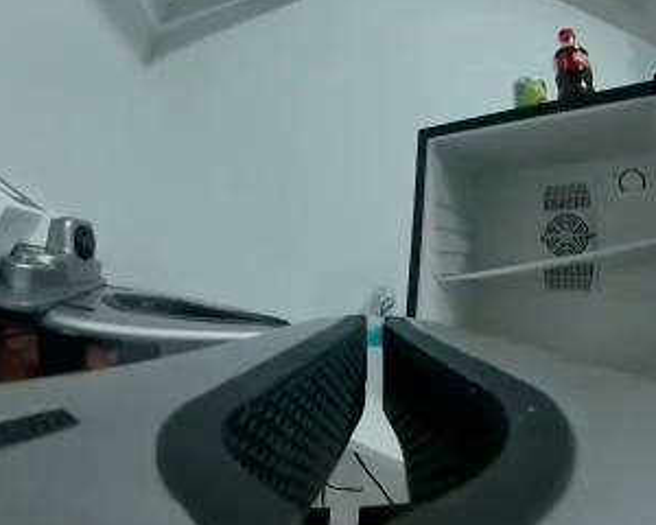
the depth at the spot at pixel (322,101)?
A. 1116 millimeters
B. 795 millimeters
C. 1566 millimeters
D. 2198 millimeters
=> A
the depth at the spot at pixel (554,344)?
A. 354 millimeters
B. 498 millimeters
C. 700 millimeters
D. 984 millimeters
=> B
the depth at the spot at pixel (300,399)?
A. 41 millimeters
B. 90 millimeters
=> B
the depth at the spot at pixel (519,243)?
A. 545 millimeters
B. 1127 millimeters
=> A
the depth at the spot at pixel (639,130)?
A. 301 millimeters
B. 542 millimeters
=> A
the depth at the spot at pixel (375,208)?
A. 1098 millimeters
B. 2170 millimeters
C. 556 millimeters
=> A
